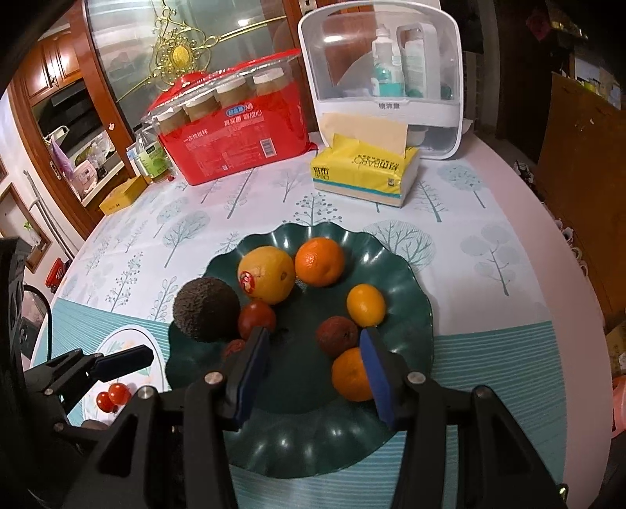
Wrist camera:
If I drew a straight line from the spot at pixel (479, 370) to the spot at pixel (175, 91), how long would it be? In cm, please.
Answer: Roughly 59 cm
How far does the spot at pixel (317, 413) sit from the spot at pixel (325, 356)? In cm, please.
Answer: Roughly 5 cm
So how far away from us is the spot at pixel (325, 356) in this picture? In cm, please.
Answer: Roughly 18 cm
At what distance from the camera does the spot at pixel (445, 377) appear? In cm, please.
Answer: Roughly 16 cm
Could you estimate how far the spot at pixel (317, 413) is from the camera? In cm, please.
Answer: Roughly 16 cm
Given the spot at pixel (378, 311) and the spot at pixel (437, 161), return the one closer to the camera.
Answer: The spot at pixel (378, 311)
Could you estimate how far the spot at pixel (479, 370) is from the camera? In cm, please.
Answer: Roughly 15 cm
